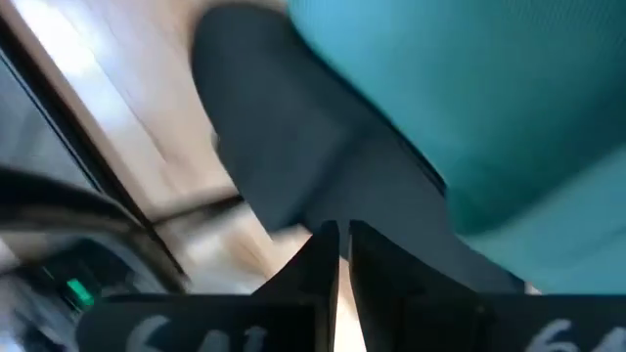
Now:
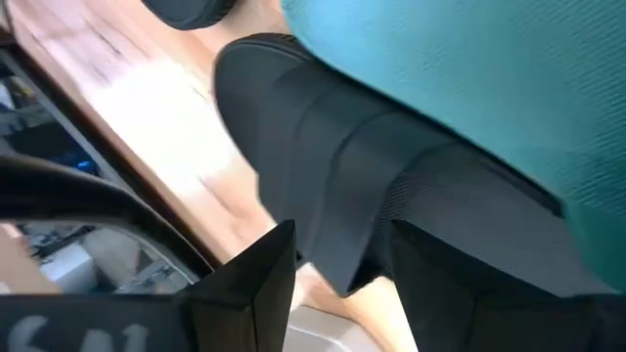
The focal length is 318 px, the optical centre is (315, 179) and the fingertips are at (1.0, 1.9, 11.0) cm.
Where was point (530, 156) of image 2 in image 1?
[440, 153]
